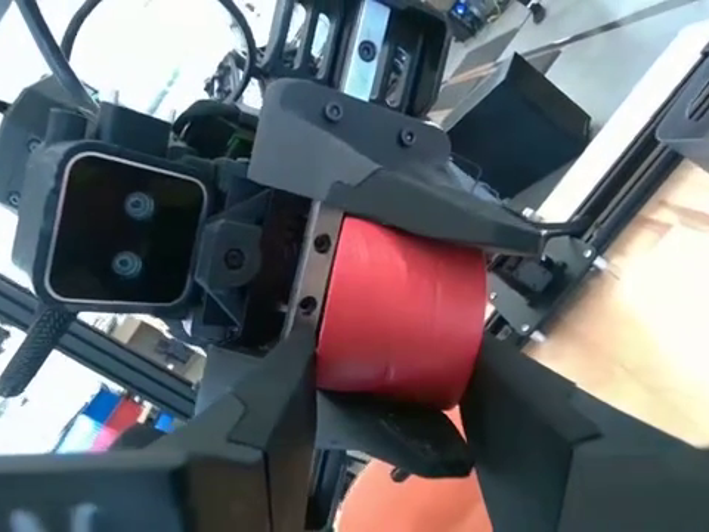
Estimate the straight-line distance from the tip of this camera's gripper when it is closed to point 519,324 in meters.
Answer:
0.480

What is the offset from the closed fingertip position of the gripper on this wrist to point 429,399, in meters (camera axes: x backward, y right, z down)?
(0.012, 0.007, 0.010)

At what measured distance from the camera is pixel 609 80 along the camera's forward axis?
254.5 cm

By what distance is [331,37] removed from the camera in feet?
0.496

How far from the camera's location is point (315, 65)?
0.497 feet

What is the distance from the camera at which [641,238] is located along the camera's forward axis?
497mm

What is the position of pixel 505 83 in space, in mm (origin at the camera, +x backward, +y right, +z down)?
(-2221, 707, -854)

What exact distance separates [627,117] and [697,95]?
0.217 metres

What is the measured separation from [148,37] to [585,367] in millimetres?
3830

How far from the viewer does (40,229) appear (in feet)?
0.410

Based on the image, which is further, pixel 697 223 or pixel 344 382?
pixel 697 223

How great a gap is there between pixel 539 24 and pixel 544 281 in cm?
443.1

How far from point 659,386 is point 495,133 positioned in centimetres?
218.5

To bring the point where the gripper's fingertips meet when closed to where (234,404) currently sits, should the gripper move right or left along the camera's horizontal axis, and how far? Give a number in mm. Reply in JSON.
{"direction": "left", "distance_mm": 25}

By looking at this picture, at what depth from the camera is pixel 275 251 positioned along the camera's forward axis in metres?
0.144

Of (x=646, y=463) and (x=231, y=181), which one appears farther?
(x=231, y=181)

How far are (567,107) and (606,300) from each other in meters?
2.183

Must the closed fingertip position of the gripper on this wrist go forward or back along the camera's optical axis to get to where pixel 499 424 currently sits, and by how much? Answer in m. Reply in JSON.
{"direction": "back", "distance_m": 0.030}

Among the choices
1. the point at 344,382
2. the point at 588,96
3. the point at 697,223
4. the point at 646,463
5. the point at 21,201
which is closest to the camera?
the point at 646,463

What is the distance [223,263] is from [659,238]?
0.483 meters

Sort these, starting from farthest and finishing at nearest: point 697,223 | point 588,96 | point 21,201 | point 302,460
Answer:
1. point 588,96
2. point 697,223
3. point 21,201
4. point 302,460

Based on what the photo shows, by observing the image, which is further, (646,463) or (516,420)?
(516,420)

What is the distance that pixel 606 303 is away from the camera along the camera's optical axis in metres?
0.488

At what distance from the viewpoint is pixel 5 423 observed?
10.610 ft

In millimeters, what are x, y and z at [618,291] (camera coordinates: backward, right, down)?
(-484, 267, 26)

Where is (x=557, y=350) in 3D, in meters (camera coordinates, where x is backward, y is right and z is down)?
(-0.509, 0.216, 0.090)

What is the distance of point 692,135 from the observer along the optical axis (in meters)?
0.442
